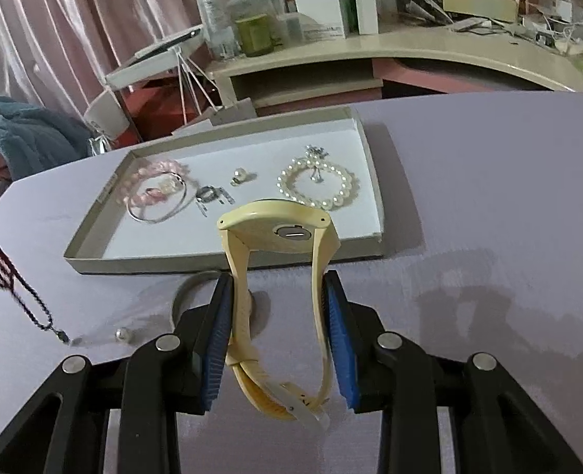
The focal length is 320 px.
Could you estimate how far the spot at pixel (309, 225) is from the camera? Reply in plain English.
Around 4.7 inches.
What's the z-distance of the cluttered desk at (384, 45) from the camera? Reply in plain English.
Looks like 23.3 inches.
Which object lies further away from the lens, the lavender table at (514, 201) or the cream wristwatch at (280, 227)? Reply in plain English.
The lavender table is deeper.
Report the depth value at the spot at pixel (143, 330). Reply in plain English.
It's about 8.9 inches away.
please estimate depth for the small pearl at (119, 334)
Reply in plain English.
8.6 inches, roughly.
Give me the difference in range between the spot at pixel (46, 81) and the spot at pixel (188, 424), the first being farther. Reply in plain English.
My estimate is 28.7 inches.
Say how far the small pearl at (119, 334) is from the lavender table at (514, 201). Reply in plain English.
That's roughly 13.6 inches.
